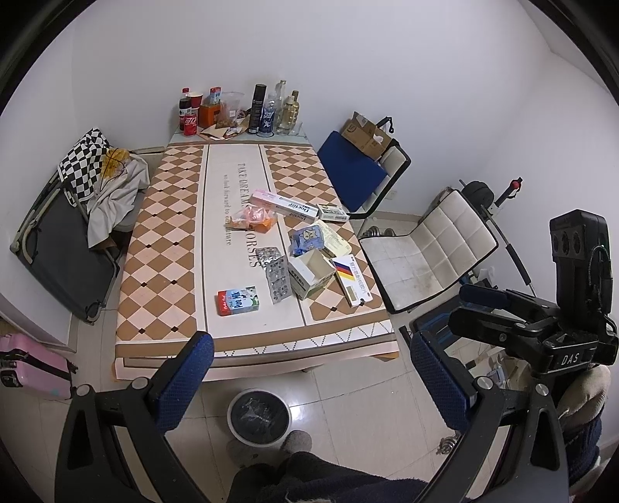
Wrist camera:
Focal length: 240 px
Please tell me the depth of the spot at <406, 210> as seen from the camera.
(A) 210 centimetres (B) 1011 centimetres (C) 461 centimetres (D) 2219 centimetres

A

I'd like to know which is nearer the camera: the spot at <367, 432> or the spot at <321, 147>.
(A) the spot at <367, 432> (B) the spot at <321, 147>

A

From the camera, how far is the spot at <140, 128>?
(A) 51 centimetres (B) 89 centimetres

B

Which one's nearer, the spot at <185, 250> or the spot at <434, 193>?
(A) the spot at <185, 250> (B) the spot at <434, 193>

A

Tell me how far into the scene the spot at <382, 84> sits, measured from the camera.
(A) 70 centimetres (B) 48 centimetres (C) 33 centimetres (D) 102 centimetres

D

